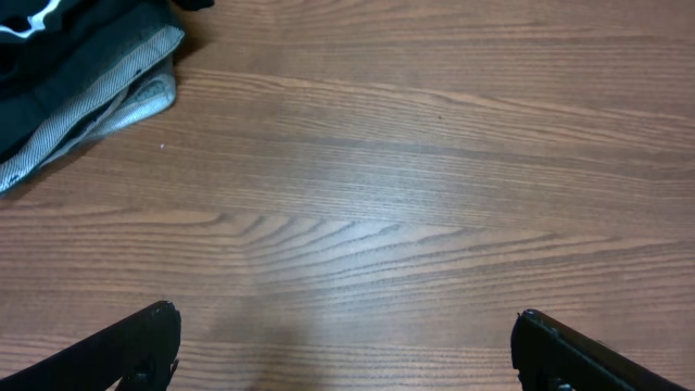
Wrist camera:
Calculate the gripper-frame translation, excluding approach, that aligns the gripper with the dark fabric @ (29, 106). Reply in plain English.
Needs 25.8 centimeters to the left and 1.3 centimeters up to point at the dark fabric @ (29, 106).
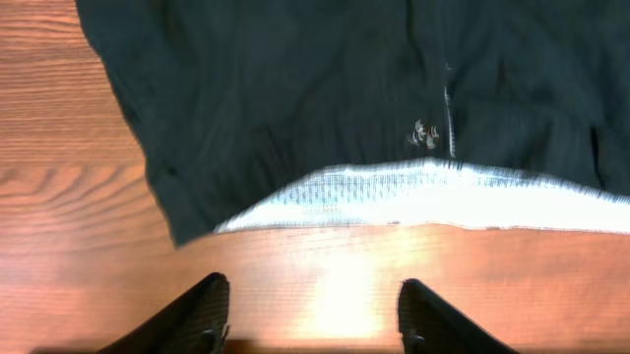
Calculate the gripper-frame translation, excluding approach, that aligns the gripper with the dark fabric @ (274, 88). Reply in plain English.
Needs 3.0 centimeters to the left and 2.9 centimeters up to point at the dark fabric @ (274, 88).
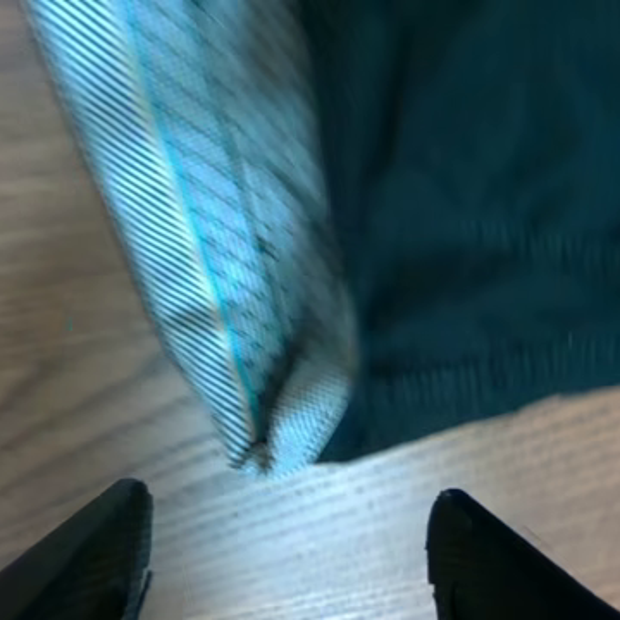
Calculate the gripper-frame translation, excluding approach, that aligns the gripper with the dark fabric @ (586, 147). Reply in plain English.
Needs 9.1 centimeters to the right and 4.2 centimeters up to point at the dark fabric @ (586, 147).
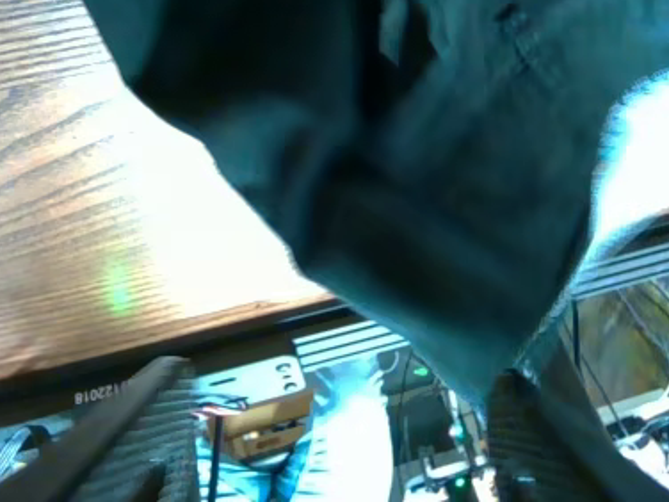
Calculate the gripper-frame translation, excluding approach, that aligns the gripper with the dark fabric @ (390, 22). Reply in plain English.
Needs 1.4 centimeters to the right and 4.0 centimeters up to point at the dark fabric @ (390, 22).
